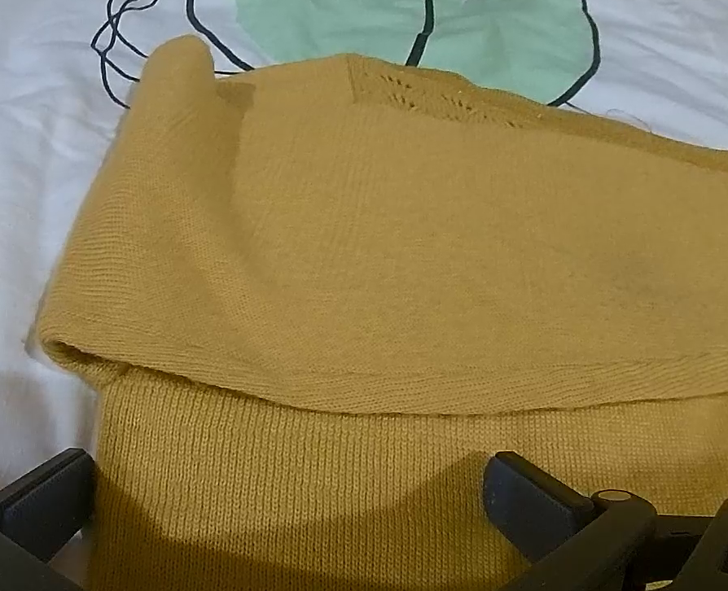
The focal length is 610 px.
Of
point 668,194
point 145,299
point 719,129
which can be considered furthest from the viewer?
point 719,129

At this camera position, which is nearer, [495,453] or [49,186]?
[495,453]

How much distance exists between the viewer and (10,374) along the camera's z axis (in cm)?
12.5

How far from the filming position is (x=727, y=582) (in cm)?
6.5

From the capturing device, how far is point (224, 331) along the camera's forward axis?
0.447 feet

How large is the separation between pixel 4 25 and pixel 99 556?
247 millimetres

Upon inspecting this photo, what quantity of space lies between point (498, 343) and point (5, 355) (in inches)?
4.80

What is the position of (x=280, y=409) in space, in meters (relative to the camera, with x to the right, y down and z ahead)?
(-0.018, 0.025, 0.130)

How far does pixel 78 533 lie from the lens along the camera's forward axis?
11.1 cm

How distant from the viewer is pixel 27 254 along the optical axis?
0.490 ft

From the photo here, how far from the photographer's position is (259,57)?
0.796 ft

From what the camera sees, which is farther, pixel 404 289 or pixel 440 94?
pixel 440 94

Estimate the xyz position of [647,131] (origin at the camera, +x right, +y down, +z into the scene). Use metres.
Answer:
(0.122, -0.070, 0.233)

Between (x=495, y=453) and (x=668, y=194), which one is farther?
(x=668, y=194)

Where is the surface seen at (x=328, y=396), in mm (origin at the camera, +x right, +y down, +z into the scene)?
(-8, 22, 133)

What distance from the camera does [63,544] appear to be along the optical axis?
100 millimetres

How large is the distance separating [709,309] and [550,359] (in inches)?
2.65

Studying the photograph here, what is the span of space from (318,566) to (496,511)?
3.8 centimetres

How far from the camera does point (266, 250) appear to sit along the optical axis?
0.157 meters

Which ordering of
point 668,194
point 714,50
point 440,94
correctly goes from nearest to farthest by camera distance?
1. point 668,194
2. point 440,94
3. point 714,50

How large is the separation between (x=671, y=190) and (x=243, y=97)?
16.3 cm

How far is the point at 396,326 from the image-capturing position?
148 mm
